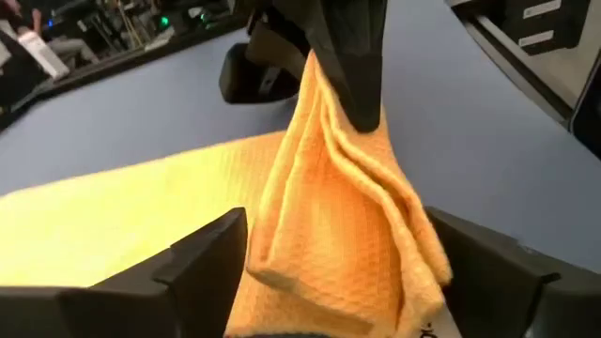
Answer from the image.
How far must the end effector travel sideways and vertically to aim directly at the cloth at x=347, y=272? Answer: 0.2 inches to the right, then 0.6 inches down
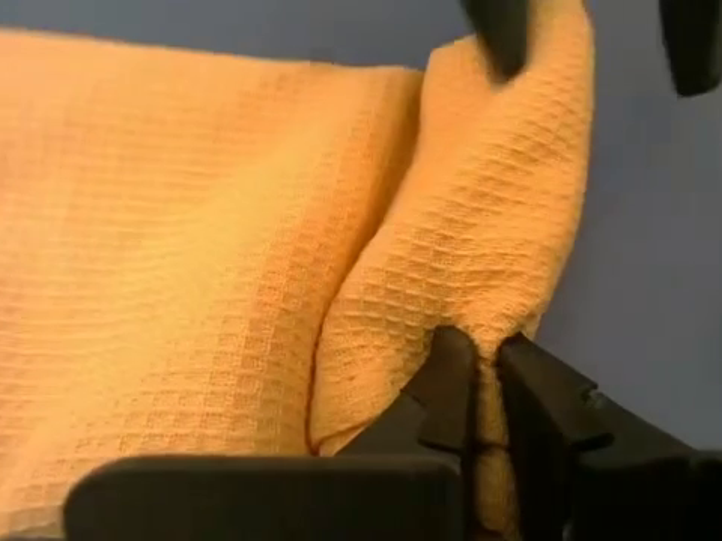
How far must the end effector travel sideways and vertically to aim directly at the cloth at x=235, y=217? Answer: 2.2 inches to the left, then 1.2 inches up
